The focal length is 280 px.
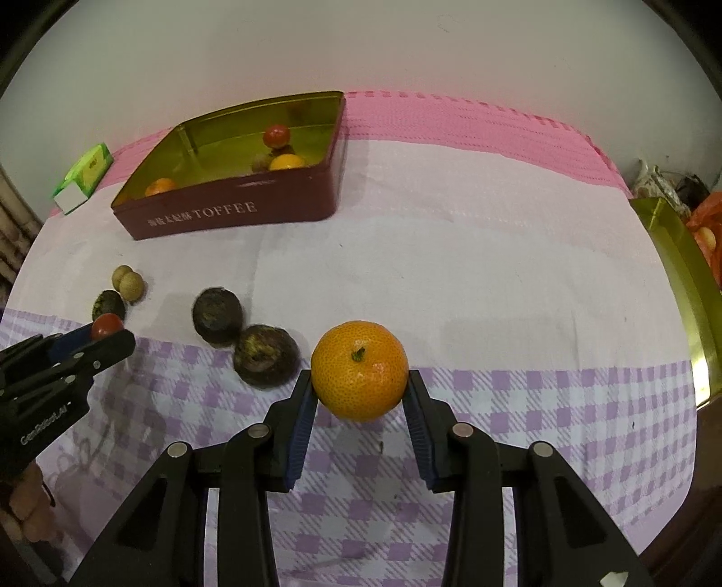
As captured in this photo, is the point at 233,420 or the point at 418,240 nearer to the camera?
the point at 233,420

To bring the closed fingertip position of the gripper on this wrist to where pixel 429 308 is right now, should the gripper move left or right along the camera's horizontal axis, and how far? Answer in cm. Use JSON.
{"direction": "right", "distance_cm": 4.4}

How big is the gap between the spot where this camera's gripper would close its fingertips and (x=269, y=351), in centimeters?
5.2

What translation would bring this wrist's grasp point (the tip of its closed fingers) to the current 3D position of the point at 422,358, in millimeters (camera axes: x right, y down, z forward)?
(36, -6, 31)

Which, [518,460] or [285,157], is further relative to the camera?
[285,157]

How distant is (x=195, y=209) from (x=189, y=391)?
146 mm

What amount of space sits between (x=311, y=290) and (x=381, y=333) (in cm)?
8.7

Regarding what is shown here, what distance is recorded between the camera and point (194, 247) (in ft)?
0.69

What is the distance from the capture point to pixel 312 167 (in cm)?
17.0

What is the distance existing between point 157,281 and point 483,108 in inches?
18.38

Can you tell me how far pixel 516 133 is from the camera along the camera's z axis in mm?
282

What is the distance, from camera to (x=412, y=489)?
126 millimetres

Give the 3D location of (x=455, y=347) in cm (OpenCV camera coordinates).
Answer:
(5.9, 2.5, 16.2)

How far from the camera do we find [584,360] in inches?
5.93

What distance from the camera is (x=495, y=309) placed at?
0.567ft

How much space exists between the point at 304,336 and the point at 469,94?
0.43 meters

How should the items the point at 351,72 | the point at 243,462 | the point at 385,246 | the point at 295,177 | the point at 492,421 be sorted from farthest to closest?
the point at 351,72, the point at 385,246, the point at 295,177, the point at 492,421, the point at 243,462

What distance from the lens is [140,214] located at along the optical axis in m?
0.19

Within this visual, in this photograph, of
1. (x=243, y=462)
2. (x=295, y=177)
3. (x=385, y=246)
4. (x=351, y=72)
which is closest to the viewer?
(x=243, y=462)

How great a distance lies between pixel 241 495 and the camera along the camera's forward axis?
2.02 inches

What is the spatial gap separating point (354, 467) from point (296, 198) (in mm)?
183

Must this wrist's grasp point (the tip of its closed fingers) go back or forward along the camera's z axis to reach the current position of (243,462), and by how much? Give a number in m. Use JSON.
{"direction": "back", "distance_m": 0.066}

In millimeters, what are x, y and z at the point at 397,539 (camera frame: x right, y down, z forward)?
(21, 127, 112)

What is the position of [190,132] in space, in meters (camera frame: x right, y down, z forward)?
(-0.232, -0.240, 0.274)

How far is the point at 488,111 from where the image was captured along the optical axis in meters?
0.30

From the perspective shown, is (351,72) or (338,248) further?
(351,72)

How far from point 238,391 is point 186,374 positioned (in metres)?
0.04
